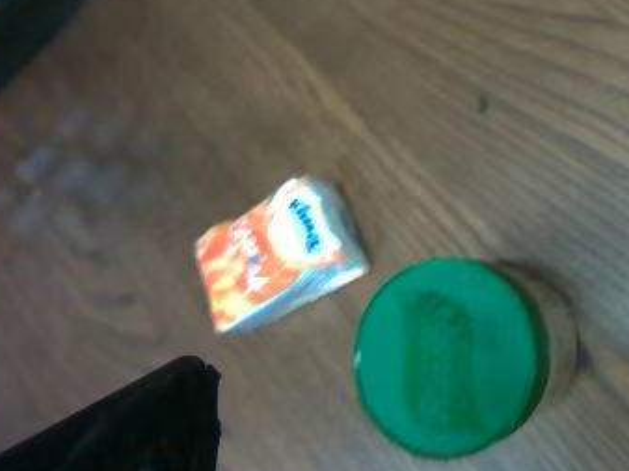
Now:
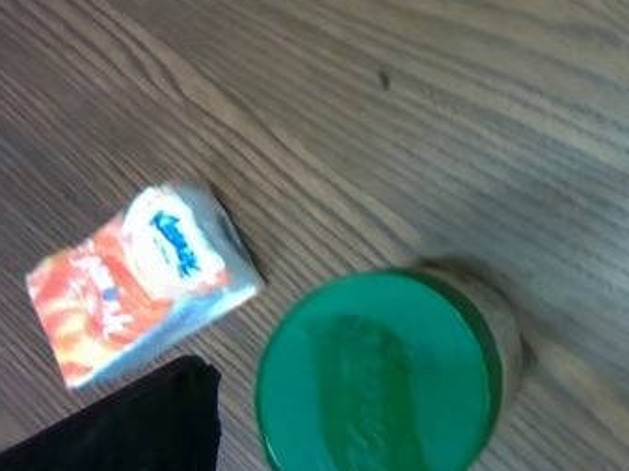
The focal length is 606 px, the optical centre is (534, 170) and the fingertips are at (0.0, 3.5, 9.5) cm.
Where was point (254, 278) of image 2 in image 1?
[362, 261]
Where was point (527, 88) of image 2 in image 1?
[604, 120]
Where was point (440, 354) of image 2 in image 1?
[499, 330]
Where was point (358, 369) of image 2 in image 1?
[434, 336]
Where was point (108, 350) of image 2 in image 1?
[249, 305]
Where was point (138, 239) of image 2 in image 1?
[279, 218]
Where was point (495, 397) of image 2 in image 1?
[542, 373]
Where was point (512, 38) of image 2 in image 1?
[595, 75]
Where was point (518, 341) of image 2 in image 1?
[573, 339]
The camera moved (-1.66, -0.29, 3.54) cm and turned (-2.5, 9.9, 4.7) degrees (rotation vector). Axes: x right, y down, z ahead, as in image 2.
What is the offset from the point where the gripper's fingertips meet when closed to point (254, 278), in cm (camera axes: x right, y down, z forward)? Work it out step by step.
Match in image 1: (362, 261)
Lens distortion: small
Corrected for the turn = (362, 261) rotated by (2.5, -9.9, -4.7) degrees = (251, 258)
Shift in y = 258 - 278 = -20 px
Pixels from centre = 258 - 170 = 88 px
Depth = (focal length × move down - pixels from centre × move ahead) / shift = (606 × (-0.29) - 88 × 3.54) / (-20) = (-175.74 - 311.52) / (-20) = -487.26 / (-20) = 24.4 cm
Right of the camera = (x - centre x) × depth / focal length = (254 - 534) × 24.4 / 606 = -11.3 cm
Down from the camera = (y - centre y) × depth / focal length = (278 - 170) × 24.4 / 606 = 4.3 cm
Offset = (right, down, depth) - fingertips = (-11.3, 4.3, 24.4) - (0.0, 3.5, 9.5) = (-11.3, 0.8, 14.9) cm
Between the fingers? no
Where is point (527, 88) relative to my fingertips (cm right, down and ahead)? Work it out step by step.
Match in image 1: (604, 120)
Lens distortion: small
Corrected for the turn = (604, 120) rotated by (2.5, -9.9, -4.7) degrees = (494, 92)
Shift in x = 494 - 527 = -33 px
Pixels from centre = 494 - 534 = -40 px
Depth = (focal length × move right - pixels from centre × move ahead) / shift = (606 × (-1.66) - (-40) × 3.54) / (-33) = (-1005.96 - (-141.6)) / (-33) = -864.36 / (-33) = 26.2 cm
Right of the camera = (x - centre x) × depth / focal length = (527 - 534) × 26.2 / 606 = -0.3 cm
Down from the camera = (y - centre y) × depth / focal length = (88 - 170) × 26.2 / 606 = -3.5 cm
Offset = (right, down, depth) - fingertips = (-0.3, -3.5, 26.2) - (0.0, 3.5, 9.5) = (-0.3, -7.0, 16.7) cm
Between the fingers? no
